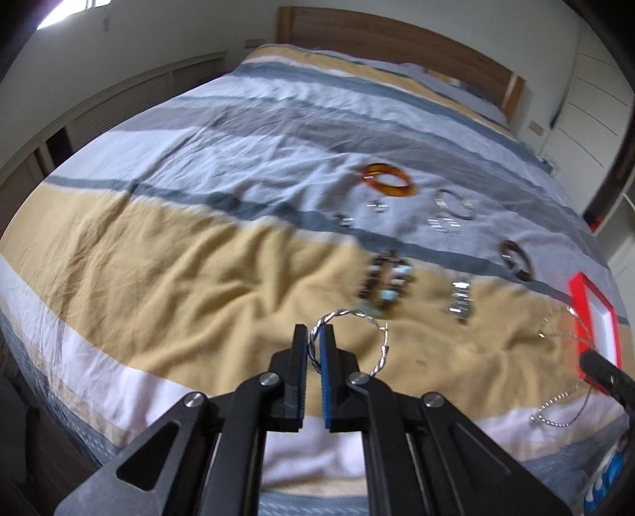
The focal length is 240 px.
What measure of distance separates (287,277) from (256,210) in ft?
0.288

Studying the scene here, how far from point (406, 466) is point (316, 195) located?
269mm

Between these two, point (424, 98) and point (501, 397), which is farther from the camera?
point (424, 98)

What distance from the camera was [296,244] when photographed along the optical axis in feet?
0.764

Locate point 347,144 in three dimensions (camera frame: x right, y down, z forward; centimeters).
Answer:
(5.8, -21.6, 38.9)

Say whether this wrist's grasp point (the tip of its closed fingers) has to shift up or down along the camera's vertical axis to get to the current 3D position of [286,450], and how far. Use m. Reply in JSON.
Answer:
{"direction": "down", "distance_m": 0.089}

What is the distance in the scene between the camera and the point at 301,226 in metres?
0.246

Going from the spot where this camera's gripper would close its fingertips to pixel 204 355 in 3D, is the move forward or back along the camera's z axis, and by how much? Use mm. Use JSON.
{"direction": "forward", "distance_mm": 28}

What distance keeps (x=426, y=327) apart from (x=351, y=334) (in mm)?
73

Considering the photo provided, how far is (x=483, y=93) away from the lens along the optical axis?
1.070 m

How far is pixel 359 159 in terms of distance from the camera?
35.4 cm

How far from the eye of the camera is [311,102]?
53.3 centimetres

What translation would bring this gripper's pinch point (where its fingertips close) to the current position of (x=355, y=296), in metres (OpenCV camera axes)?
(0.035, -0.010, 0.076)

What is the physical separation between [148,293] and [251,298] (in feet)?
0.327

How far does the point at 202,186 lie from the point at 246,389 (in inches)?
10.29

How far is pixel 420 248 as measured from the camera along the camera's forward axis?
0.846 feet

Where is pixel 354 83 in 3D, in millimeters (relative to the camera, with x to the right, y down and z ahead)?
(177, -817, 846)

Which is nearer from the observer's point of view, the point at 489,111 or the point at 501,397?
the point at 501,397

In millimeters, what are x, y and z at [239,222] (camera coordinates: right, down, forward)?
(-77, -45, 239)

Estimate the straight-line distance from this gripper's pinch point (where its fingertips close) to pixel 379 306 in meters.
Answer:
0.091

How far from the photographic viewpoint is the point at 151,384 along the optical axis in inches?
5.40

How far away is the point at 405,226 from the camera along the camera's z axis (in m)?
0.274

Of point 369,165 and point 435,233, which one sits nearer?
point 435,233

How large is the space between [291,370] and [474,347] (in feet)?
0.627

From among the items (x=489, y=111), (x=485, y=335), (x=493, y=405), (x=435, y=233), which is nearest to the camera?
(x=493, y=405)

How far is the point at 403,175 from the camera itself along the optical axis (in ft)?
1.113

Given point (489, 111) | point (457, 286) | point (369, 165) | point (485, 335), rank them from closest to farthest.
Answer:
point (485, 335), point (457, 286), point (369, 165), point (489, 111)
